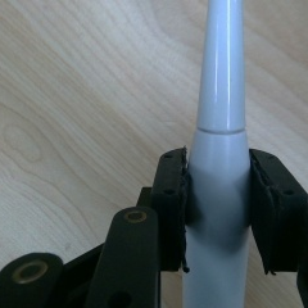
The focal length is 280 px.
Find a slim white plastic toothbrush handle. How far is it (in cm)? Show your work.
Pixel: (218, 128)
Edge pixels: (192, 153), (248, 155)
Size in pixels = √((248 - 192)² + (155 - 153)²) = 56 px
Physical size ≈ 1.8 cm
Distance = focal length · physical size / size in pixels = 280 · 1.8 / 56 = 9.0 cm
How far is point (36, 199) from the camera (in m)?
0.148
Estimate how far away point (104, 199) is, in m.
0.148
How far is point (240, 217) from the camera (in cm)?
9.0
